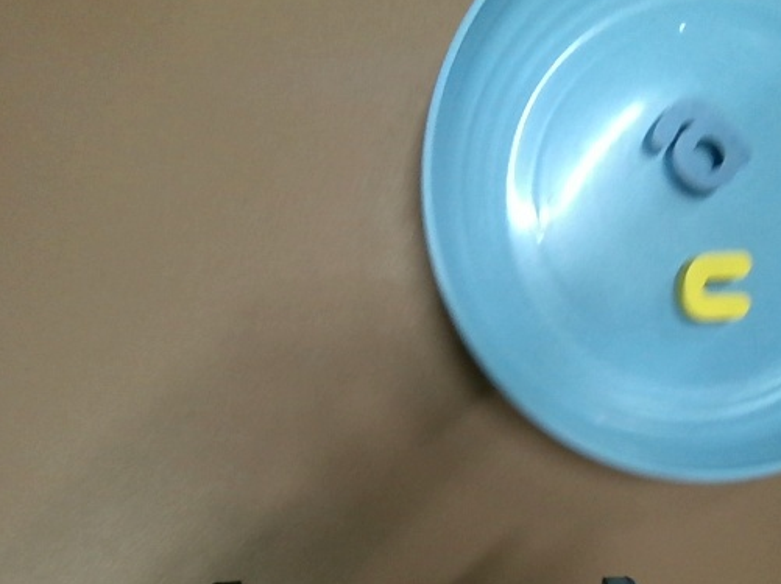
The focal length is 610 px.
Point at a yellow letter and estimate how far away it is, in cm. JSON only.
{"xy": [692, 288], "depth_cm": 21.2}
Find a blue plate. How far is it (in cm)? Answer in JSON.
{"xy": [588, 397], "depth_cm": 21.4}
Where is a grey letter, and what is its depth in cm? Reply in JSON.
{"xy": [696, 147], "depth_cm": 20.9}
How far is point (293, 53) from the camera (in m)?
0.21
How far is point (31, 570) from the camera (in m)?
0.22
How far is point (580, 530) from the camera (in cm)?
23.2
